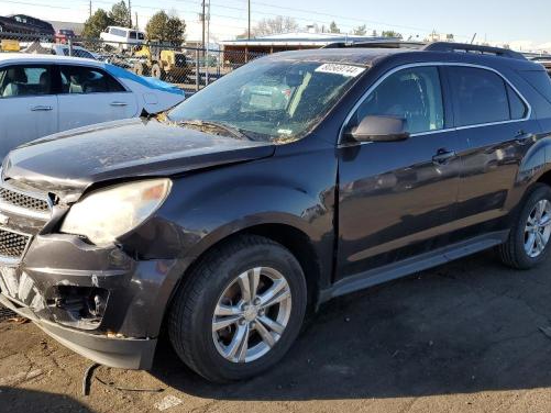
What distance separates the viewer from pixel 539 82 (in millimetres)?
5240

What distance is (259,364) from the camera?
10.8 feet

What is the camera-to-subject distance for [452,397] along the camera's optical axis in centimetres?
319

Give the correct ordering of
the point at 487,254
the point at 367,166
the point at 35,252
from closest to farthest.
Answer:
1. the point at 35,252
2. the point at 367,166
3. the point at 487,254

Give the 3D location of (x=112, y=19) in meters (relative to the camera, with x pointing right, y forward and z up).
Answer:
(-18.39, 65.77, 21.20)

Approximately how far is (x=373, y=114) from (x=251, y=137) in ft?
2.67

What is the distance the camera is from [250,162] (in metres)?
3.18

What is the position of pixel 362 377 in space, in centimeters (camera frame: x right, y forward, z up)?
(51, 336, -100)

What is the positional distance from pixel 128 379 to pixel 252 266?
0.98 meters

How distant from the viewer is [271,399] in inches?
123

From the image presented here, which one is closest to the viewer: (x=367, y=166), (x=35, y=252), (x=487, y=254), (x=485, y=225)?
(x=35, y=252)

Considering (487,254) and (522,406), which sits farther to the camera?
(487,254)

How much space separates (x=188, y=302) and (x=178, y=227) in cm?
39

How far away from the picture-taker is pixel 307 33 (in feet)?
170

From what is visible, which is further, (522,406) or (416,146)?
(416,146)

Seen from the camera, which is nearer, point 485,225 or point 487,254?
point 485,225

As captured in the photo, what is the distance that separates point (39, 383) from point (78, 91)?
5.41 meters

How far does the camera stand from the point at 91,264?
2763 millimetres

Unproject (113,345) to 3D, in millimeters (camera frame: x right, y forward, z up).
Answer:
(-789, 2833, -679)

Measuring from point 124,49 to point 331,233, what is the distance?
3353 cm

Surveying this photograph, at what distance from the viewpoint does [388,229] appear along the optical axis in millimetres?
3807

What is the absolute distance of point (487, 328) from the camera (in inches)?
160

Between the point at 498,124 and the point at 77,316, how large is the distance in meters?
3.55
